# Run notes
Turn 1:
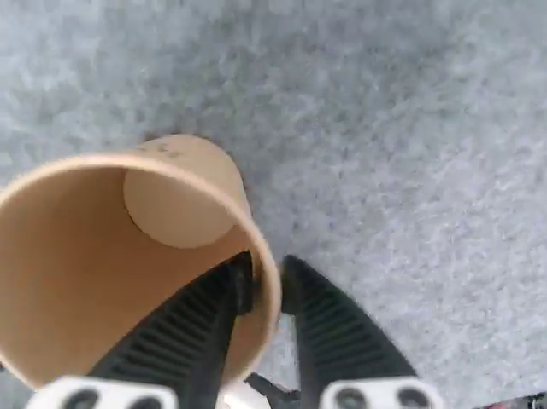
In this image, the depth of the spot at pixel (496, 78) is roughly 6.4 inches.
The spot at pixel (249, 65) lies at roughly 6.2 inches from the camera.
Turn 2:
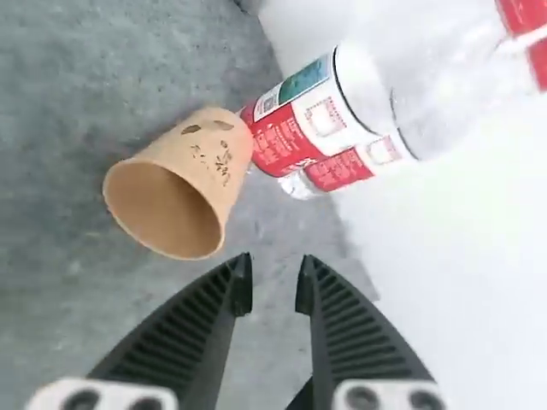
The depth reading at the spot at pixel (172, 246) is 9.7 inches.
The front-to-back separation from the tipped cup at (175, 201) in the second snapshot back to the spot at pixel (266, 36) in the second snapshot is 5.6 inches.
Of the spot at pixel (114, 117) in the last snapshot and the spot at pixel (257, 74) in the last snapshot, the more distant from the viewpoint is the spot at pixel (257, 74) in the last snapshot.
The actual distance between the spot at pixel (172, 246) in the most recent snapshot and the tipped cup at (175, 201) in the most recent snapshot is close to 1.3 inches.
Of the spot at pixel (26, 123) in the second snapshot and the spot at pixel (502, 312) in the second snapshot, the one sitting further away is the spot at pixel (502, 312) in the second snapshot.
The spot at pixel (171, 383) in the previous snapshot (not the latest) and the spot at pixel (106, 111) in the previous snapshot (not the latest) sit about 4.9 inches from each other.
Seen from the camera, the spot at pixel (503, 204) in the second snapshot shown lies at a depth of 12.6 inches.
